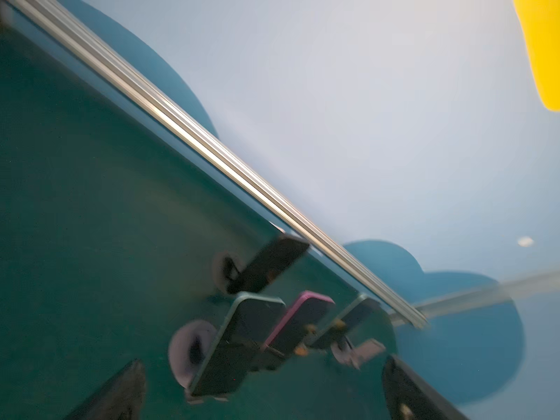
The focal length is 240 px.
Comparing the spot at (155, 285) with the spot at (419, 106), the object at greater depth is the spot at (419, 106).
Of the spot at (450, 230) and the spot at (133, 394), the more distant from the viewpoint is the spot at (450, 230).
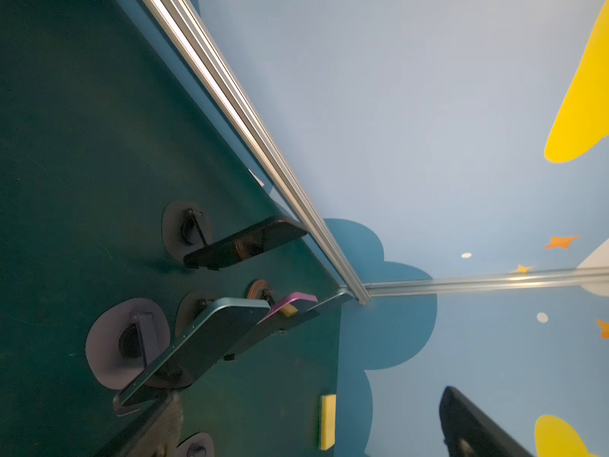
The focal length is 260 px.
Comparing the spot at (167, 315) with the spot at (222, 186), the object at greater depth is the spot at (222, 186).
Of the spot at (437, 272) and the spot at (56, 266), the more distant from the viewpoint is the spot at (437, 272).
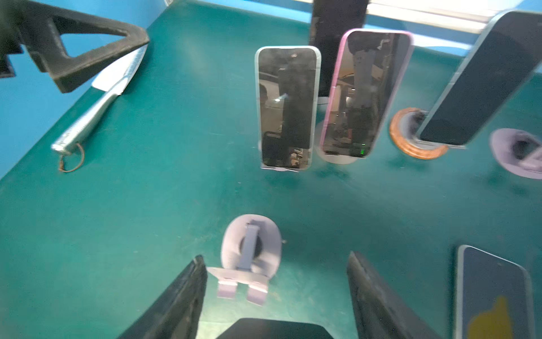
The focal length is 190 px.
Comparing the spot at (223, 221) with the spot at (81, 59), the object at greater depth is the spot at (223, 221).
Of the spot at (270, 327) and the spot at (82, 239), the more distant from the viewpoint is the spot at (82, 239).
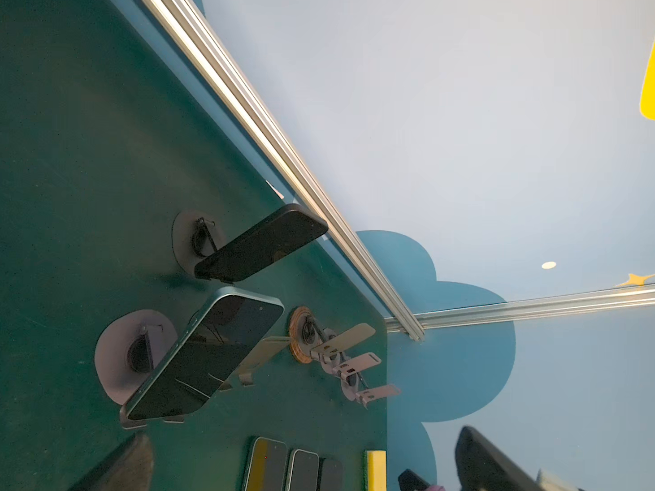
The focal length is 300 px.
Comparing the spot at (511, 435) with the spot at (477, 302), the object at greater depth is the spot at (477, 302).
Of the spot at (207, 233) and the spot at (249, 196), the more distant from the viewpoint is the spot at (249, 196).
